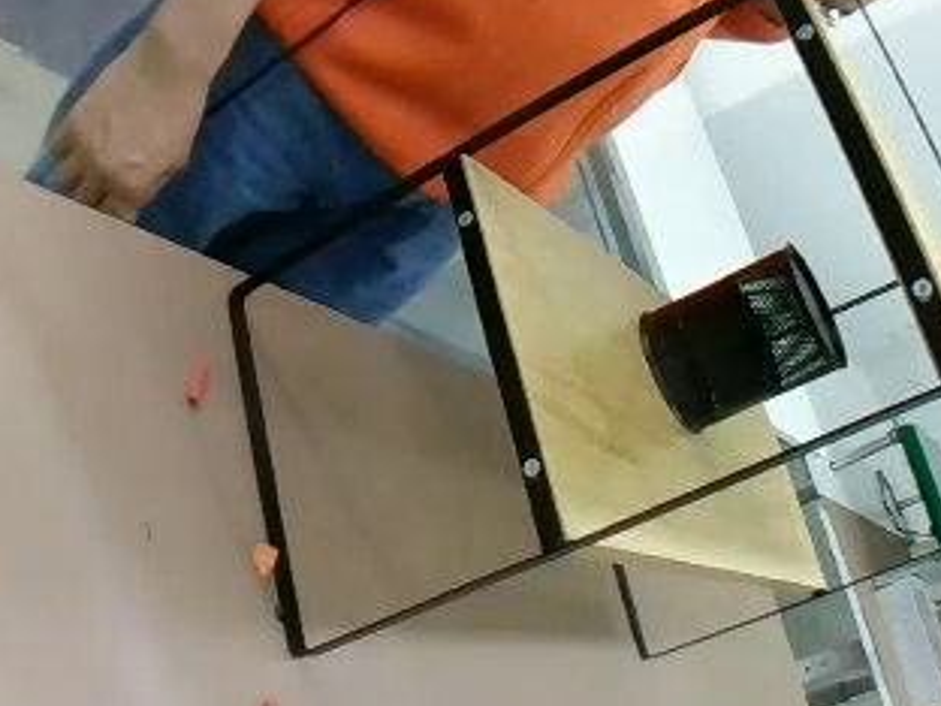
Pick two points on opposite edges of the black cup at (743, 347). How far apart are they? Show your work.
Physical span ≈ 7.1 cm
Opposite edges: (715, 285), (766, 398)
Apparent span = √((766 − 715)² + (398 − 285)²) = 124 px
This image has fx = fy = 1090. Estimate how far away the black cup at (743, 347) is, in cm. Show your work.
Distance = focal length × physical span / apparent span = 1090 × 7.1 / 124 = 62.4 cm
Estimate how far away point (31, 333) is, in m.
0.44
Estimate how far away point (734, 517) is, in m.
0.66
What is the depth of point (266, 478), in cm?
54.8
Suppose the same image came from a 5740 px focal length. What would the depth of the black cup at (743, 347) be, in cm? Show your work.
Distance = focal length × physical span / apparent span = 5740 × 7.1 / 124 = 328.7 cm
